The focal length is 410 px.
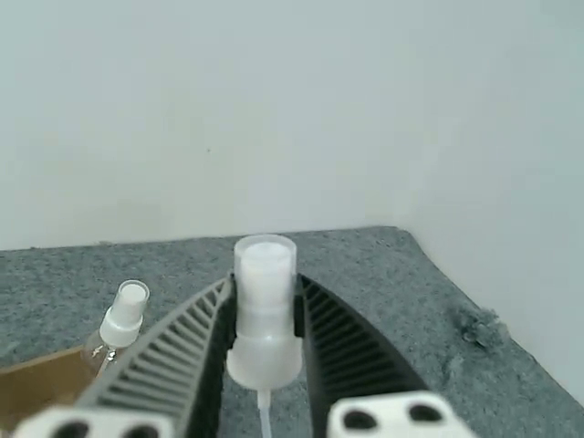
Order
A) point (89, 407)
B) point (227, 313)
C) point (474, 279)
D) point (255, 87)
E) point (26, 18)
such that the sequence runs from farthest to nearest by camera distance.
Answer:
point (474, 279), point (255, 87), point (26, 18), point (227, 313), point (89, 407)

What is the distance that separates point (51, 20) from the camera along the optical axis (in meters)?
0.363

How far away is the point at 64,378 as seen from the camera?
319 mm

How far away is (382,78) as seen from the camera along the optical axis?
0.553 metres

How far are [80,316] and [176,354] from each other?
372 millimetres

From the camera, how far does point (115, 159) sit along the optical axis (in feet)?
1.549

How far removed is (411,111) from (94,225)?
1.539 ft

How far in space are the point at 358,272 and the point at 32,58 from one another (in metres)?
0.475

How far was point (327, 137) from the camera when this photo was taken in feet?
1.907

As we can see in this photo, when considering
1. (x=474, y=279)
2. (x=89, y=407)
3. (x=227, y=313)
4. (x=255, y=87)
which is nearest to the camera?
(x=89, y=407)

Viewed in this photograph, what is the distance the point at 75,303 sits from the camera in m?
0.420

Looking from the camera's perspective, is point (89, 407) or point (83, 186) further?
point (83, 186)

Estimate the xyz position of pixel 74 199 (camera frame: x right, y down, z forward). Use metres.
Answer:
(-0.250, -0.026, 0.479)

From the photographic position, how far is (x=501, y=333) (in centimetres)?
57.5

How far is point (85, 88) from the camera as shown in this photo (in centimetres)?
40.9

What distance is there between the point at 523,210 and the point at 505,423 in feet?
0.928

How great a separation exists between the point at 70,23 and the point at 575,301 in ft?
2.143

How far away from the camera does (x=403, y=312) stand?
23.02 inches

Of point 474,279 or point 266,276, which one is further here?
point 474,279

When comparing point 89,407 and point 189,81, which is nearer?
point 89,407

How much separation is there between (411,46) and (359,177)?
20.8 cm

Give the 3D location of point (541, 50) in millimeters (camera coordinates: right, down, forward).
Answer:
(321, -219, 526)

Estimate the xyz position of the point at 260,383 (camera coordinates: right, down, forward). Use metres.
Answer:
(-0.010, 0.054, 0.139)
